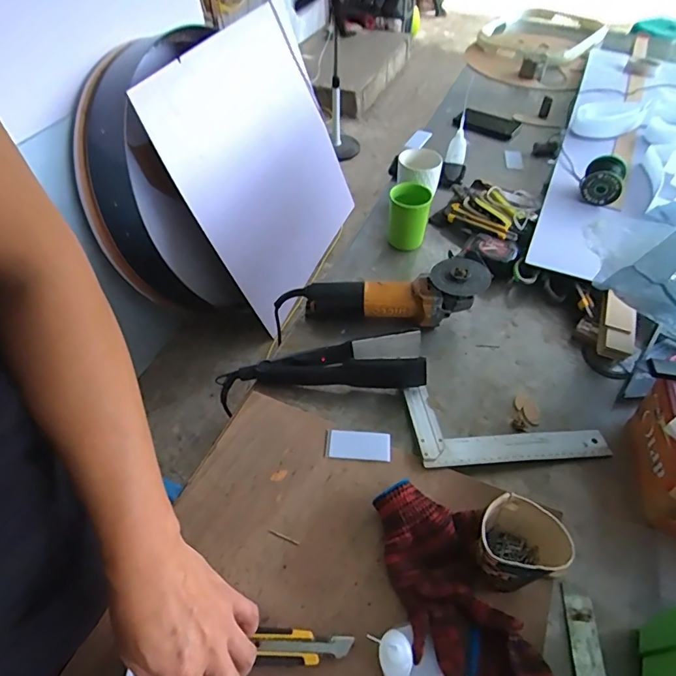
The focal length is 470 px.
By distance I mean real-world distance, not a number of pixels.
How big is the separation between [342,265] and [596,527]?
0.58m

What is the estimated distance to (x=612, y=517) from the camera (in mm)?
568

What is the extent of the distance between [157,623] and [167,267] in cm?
108.4

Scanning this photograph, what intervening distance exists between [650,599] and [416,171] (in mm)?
720

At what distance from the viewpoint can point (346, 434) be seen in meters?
0.61

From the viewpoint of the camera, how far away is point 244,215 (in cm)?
203.5

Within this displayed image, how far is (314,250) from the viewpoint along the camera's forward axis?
2.00 m

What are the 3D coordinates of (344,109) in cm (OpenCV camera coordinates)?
(3.5, -117.5, 242.5)

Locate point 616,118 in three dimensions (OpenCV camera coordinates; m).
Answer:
(0.628, -0.495, 1.060)

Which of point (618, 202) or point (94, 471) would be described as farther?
point (618, 202)

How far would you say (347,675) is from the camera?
1.478 ft

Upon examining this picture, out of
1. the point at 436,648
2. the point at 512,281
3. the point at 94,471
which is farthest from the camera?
the point at 512,281

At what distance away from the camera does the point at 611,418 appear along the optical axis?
65.5 cm

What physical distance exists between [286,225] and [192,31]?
2.713ft

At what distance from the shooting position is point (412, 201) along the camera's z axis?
0.82m

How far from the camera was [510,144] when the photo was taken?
44.42 inches

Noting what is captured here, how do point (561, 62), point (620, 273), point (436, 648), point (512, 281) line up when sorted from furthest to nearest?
point (561, 62) → point (512, 281) → point (620, 273) → point (436, 648)

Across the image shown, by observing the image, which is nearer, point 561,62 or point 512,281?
point 512,281

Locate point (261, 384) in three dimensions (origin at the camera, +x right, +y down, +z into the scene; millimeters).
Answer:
(-110, 67, 680)

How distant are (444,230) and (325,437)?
513 mm

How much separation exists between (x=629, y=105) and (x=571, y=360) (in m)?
0.70

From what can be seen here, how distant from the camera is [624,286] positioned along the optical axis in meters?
0.64

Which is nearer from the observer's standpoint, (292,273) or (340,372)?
(340,372)
